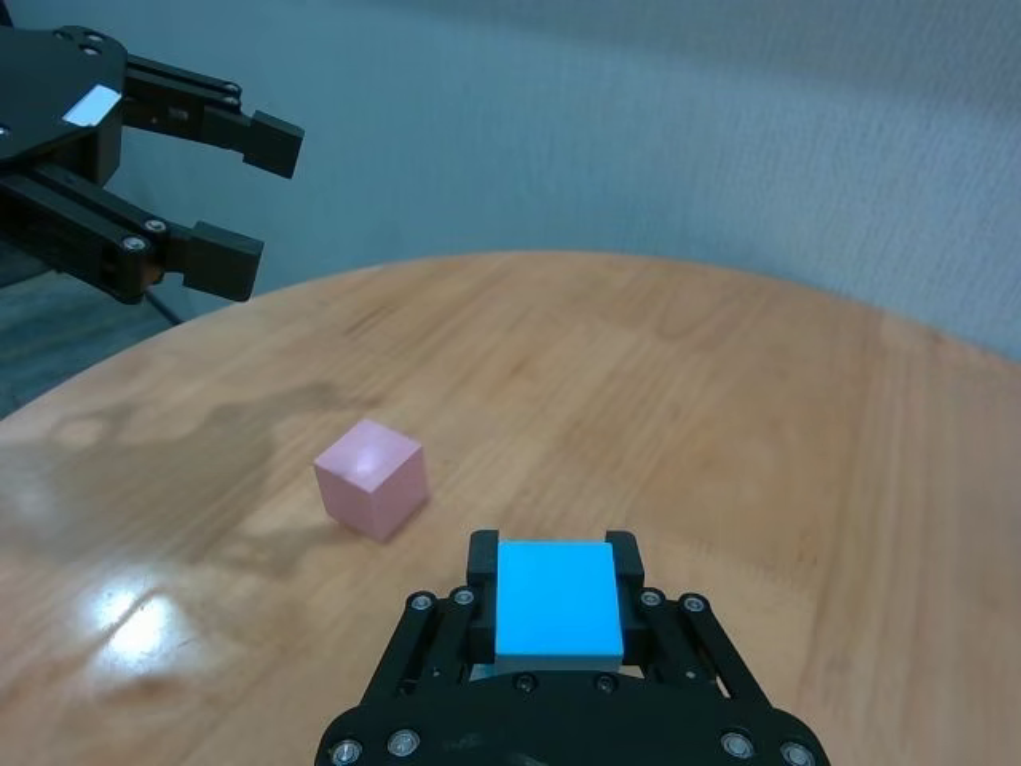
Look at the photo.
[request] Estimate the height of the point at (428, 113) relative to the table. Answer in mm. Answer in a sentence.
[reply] Measured up from the table, the point at (428, 113) is at 33 millimetres.
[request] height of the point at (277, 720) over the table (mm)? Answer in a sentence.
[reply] Measured up from the table, the point at (277, 720) is at 0 millimetres.
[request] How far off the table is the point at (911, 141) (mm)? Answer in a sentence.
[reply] Measured up from the table, the point at (911, 141) is at 99 millimetres.
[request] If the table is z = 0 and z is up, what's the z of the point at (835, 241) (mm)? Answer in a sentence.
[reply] The point at (835, 241) is 32 millimetres above the table.
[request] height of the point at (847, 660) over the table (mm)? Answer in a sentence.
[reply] Measured up from the table, the point at (847, 660) is at 0 millimetres.
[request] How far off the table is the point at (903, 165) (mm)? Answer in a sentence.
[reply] Measured up from the table, the point at (903, 165) is at 86 millimetres.
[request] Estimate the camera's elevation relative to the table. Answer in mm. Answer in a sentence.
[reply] The lens's height over the table is 200 millimetres.
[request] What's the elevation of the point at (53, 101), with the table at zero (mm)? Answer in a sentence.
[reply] Measured up from the table, the point at (53, 101) is at 155 millimetres.
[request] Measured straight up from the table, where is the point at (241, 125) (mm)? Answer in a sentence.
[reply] The point at (241, 125) is 136 millimetres above the table.
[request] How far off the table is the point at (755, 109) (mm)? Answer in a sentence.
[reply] Measured up from the table, the point at (755, 109) is at 98 millimetres.
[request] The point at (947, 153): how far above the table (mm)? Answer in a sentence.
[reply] Measured up from the table, the point at (947, 153) is at 96 millimetres.
